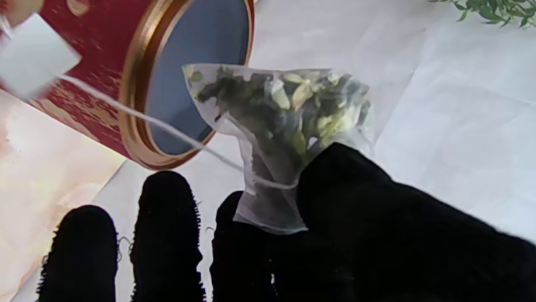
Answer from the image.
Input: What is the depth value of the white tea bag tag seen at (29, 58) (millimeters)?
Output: 156 mm
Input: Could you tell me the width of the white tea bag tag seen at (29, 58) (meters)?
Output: 0.025 m
